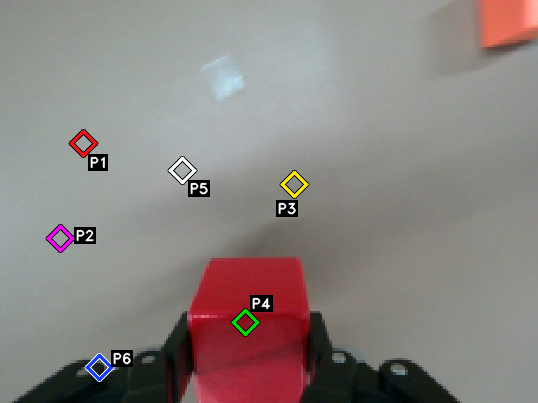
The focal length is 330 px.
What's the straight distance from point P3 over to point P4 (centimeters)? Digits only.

17.1

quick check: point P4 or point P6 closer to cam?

point P6

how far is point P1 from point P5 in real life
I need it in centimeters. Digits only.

8.4

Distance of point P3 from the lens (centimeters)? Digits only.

28.7

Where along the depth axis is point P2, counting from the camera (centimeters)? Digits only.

28.3

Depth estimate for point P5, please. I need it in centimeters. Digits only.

27.8

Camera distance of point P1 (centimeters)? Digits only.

26.8

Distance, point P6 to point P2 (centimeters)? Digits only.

21.8

